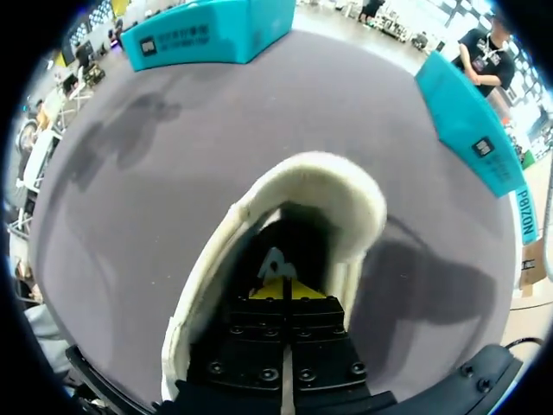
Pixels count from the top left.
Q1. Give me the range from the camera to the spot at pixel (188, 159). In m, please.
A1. Around 0.179 m.

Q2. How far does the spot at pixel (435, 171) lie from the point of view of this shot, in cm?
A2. Depth: 22.7 cm.

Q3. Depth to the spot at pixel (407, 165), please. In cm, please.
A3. Estimated at 21.7 cm.

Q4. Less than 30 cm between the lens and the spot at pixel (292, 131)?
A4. yes

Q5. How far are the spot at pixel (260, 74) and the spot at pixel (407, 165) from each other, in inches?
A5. Somewhere around 10.7 in.

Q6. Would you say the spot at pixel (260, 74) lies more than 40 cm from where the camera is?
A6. no

